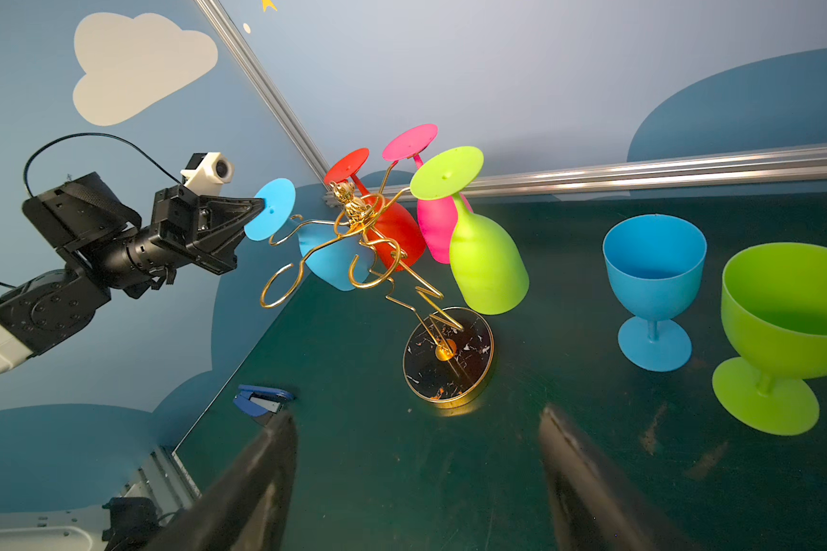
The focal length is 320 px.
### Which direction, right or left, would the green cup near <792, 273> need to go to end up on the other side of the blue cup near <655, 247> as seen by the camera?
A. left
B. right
A

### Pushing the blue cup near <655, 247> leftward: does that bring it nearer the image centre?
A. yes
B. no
A

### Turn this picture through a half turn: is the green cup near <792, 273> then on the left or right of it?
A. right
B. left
B

